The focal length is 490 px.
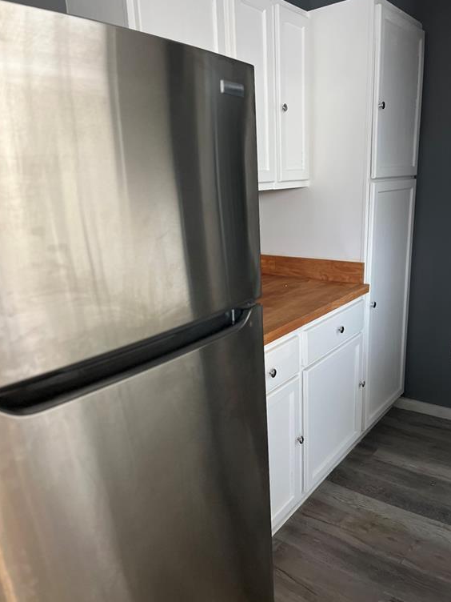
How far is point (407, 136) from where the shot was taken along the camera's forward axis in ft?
8.10

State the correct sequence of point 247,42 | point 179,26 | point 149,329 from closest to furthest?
point 149,329 < point 179,26 < point 247,42

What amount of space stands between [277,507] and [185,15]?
5.80 feet

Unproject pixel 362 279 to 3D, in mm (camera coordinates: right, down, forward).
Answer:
(654, -101, 2317)

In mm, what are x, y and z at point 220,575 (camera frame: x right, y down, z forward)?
(-12, 618, 1096)

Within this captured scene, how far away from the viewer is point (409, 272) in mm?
2750

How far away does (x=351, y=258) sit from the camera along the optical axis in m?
2.33

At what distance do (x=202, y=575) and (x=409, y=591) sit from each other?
1.01 meters

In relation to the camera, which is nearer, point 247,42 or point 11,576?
point 11,576

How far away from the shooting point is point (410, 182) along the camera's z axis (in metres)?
2.59

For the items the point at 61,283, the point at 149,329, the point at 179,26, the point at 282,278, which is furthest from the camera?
the point at 282,278

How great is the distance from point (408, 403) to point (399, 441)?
40 centimetres

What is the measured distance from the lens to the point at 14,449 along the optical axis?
0.67 meters

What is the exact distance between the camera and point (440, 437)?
261 cm

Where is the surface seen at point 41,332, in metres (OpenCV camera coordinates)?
(-0.26, 0.04, 0.67)

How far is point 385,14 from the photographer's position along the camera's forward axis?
6.91ft

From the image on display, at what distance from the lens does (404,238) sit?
2629 mm

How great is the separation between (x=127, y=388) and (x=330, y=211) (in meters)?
1.79

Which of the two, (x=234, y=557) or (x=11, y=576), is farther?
(x=234, y=557)

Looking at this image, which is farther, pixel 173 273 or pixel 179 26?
pixel 179 26

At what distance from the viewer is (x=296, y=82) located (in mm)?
2153

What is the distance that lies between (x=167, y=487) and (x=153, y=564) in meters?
0.14

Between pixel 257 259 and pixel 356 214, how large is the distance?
134 cm
